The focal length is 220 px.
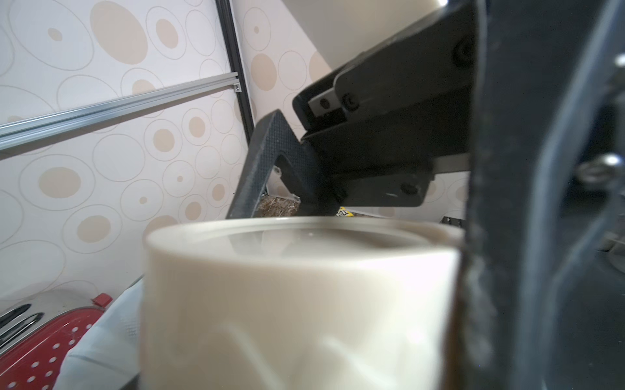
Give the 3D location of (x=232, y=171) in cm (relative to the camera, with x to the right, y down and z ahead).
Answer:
(-29.9, -8.4, 84.0)

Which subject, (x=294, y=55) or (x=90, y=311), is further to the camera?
(x=294, y=55)

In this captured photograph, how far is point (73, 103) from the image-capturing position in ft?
1.398

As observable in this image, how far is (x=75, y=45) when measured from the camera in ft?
1.369

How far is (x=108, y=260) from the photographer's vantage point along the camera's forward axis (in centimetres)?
52.0

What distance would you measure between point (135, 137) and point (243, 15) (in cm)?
47.5

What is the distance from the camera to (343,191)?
130mm

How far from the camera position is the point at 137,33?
0.503 m

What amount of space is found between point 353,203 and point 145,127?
2.067 ft

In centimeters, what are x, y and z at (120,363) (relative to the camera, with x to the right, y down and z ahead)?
(-19.4, 16.1, 22.2)

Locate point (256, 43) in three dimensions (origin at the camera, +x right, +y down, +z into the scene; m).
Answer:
(-0.173, -0.461, 0.703)

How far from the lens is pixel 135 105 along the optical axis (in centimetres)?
49.7

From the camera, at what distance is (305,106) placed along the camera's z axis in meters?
0.121

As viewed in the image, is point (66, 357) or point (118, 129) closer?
point (66, 357)

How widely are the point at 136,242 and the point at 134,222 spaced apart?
0.052m

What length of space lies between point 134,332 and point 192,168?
51.8cm

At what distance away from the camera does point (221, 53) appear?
71.2 centimetres

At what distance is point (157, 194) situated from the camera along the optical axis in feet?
1.968

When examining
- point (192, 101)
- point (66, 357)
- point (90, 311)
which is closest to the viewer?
point (66, 357)

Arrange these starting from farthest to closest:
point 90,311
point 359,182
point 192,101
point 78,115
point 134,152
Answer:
point 192,101
point 134,152
point 78,115
point 90,311
point 359,182

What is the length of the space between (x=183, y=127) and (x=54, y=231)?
1.164 feet

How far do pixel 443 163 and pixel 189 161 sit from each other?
0.724 m

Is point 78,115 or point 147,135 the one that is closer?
point 78,115
